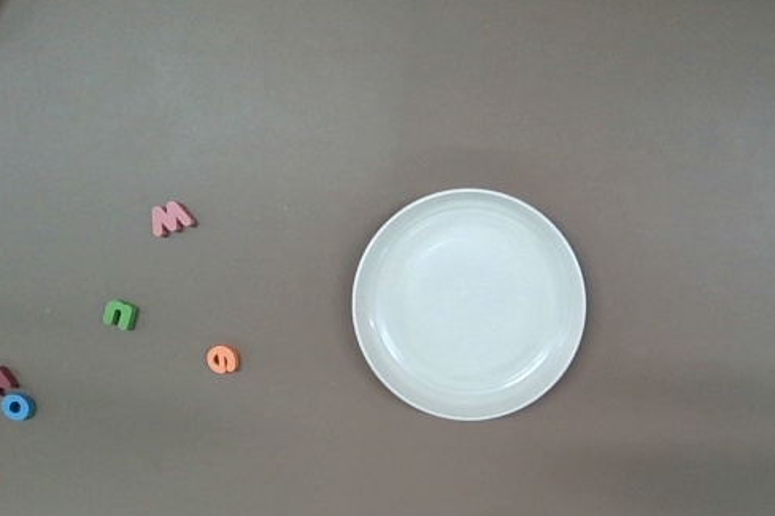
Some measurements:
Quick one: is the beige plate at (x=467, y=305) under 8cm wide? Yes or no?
No

